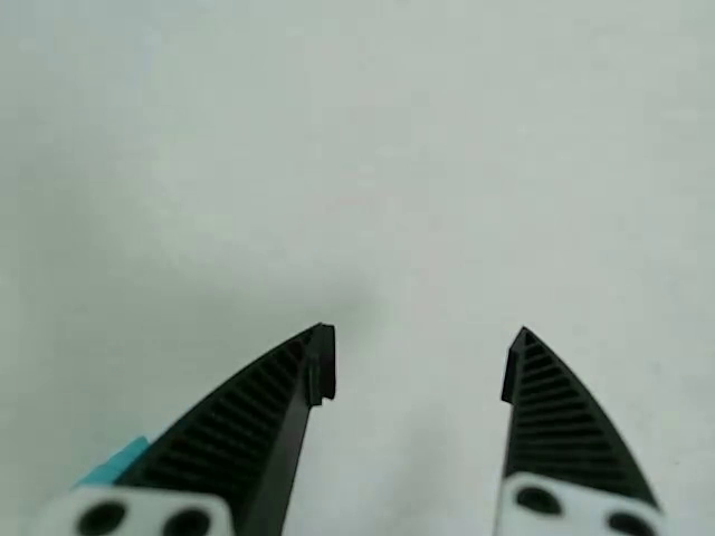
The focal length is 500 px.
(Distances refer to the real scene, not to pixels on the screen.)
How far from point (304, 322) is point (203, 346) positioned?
0.042 metres

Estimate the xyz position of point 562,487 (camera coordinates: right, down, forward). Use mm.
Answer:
(31, 33, 77)

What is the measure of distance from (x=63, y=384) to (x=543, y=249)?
0.195 m

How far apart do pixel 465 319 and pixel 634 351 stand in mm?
57

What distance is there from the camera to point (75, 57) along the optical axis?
0.194m

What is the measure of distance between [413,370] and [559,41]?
12.2cm

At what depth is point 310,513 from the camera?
0.195m

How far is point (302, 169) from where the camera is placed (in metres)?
0.184

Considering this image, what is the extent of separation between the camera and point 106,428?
20.5 centimetres

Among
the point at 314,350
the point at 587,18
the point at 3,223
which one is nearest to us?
the point at 314,350

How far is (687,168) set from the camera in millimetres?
164

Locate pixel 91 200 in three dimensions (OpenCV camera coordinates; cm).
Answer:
(-10.4, -2.6, 19.8)

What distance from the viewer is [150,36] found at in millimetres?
188

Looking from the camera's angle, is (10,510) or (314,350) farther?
(10,510)

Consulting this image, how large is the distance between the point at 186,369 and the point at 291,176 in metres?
0.085

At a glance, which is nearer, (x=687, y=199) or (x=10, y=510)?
(x=687, y=199)

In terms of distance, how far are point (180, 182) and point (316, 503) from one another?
5.23 inches

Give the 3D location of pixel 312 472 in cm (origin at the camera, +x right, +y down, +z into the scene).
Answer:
(-1.7, 7.9, 19.3)

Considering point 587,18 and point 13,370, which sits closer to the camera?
point 587,18

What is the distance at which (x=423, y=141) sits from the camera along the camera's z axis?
6.95 inches

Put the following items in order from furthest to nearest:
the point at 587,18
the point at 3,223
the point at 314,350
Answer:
the point at 3,223 → the point at 587,18 → the point at 314,350

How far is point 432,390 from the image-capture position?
18.3 centimetres

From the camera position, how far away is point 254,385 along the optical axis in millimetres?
103
